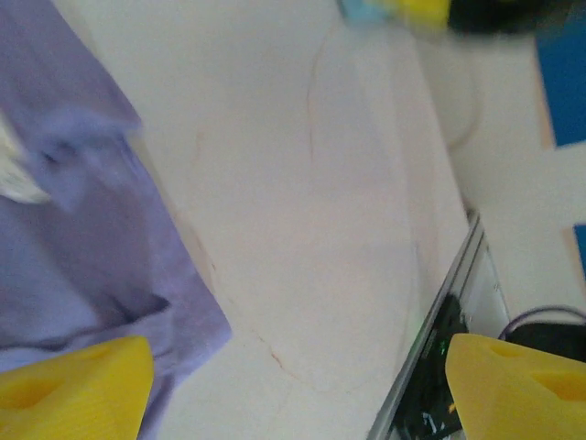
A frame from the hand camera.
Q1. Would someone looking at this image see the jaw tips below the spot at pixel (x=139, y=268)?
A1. Yes

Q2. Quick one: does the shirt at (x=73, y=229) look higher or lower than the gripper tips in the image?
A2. Higher

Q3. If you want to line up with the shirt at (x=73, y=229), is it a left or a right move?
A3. Left

